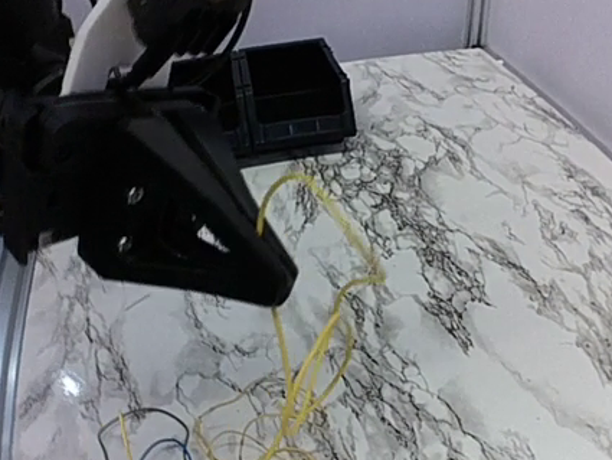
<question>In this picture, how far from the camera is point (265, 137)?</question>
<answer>56.1 cm from the camera.</answer>
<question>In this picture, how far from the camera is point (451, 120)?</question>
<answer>63.2 cm from the camera.</answer>
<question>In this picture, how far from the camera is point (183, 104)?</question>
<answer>19.1 cm from the camera.</answer>
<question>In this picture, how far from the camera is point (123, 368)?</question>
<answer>38.6 cm from the camera.</answer>
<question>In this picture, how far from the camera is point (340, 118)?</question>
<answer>56.1 cm from the camera.</answer>
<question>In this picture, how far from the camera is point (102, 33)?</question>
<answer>16.1 cm from the camera.</answer>
